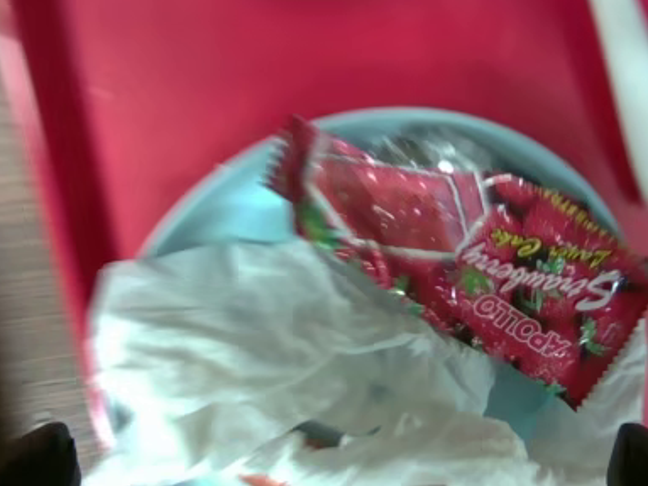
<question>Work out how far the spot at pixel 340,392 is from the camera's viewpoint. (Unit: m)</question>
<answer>~0.163 m</answer>
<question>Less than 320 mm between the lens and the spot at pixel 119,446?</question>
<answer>yep</answer>
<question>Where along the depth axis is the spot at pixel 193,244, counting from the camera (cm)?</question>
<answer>~16.9 cm</answer>
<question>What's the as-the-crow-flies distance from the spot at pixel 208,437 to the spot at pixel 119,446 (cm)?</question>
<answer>~3.1 cm</answer>
